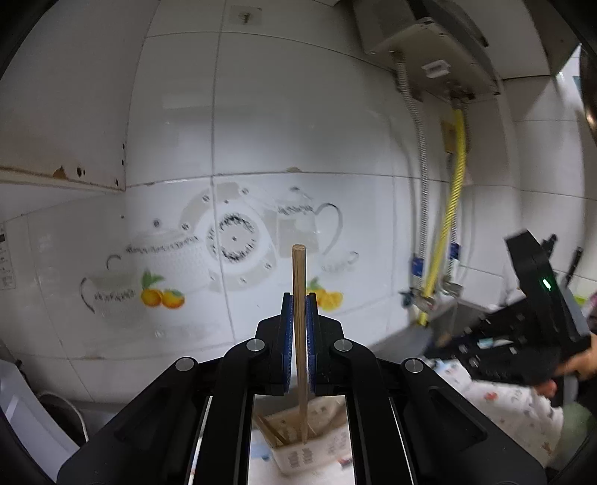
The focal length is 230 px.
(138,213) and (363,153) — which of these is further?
(363,153)

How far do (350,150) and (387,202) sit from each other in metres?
0.124

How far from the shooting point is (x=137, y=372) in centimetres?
25.8

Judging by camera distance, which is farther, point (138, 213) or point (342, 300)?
point (342, 300)

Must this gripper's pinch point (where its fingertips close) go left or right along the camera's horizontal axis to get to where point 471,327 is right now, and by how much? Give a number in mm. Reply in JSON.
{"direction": "right", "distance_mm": 182}

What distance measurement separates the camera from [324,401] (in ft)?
0.969

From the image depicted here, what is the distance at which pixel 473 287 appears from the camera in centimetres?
54.6

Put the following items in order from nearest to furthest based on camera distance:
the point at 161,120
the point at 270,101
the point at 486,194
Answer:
the point at 161,120
the point at 270,101
the point at 486,194

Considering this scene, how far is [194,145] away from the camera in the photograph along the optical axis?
26.2 centimetres

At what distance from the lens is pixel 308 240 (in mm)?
354

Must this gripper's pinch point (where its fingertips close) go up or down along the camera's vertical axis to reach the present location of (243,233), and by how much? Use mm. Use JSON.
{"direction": "up", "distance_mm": 46}

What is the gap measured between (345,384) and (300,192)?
11.77 inches

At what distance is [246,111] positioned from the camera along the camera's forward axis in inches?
11.12

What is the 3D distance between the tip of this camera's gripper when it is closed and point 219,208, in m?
0.209

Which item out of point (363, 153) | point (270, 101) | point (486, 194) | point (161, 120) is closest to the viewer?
point (161, 120)

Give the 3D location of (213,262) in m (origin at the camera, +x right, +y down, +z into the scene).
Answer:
(-0.119, 0.029, 0.298)

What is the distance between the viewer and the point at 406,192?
0.435 m

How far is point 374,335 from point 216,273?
35.8 cm

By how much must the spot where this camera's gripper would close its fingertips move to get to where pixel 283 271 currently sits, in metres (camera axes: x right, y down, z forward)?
(-0.026, 0.010, 0.213)

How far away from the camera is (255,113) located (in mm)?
289

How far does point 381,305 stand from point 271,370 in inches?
16.99

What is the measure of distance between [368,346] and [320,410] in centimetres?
20.4

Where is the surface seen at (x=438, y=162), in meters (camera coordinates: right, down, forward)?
(0.348, -0.199, 0.481)

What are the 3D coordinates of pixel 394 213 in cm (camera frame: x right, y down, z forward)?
(18.4, -5.5, 42.7)

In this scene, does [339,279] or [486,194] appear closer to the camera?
[339,279]

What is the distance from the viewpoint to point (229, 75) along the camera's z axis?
0.260 metres

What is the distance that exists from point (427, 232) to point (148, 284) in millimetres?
557
